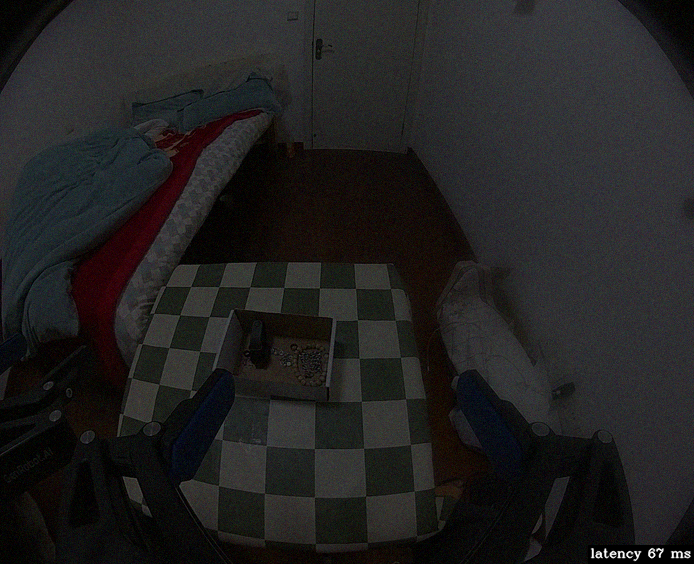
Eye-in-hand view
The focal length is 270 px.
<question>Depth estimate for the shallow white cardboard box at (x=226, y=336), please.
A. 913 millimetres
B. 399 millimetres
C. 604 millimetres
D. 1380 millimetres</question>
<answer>B</answer>
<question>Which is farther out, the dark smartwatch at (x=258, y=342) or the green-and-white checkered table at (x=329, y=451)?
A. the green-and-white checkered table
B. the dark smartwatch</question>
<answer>B</answer>
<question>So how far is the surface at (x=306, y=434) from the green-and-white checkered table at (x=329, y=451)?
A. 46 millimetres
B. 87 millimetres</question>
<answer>A</answer>
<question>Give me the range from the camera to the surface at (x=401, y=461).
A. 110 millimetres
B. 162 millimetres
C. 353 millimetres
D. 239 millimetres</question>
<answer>C</answer>
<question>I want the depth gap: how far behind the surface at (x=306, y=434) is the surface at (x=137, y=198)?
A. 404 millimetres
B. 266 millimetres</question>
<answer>B</answer>
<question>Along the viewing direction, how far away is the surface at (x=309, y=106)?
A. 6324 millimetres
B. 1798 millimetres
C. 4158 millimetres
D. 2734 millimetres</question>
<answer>B</answer>
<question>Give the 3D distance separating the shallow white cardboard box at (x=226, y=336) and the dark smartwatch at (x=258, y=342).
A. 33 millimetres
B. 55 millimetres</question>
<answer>B</answer>
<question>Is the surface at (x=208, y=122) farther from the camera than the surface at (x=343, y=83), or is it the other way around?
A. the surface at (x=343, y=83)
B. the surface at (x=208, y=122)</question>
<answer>A</answer>
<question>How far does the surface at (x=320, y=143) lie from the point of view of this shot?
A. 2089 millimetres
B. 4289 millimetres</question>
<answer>A</answer>
